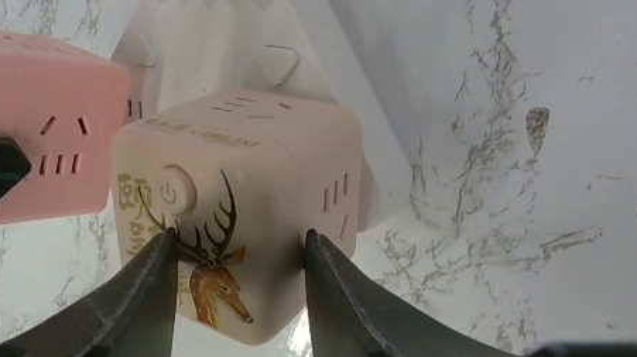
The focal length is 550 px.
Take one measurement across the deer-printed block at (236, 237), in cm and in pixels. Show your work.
Real size ≈ 7.6 cm
Opposite edges: (236, 92), (236, 339)
Apparent size = 339 - 92 = 247 px
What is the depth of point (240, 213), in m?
0.135
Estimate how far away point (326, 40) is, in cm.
19.2
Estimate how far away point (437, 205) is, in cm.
20.4
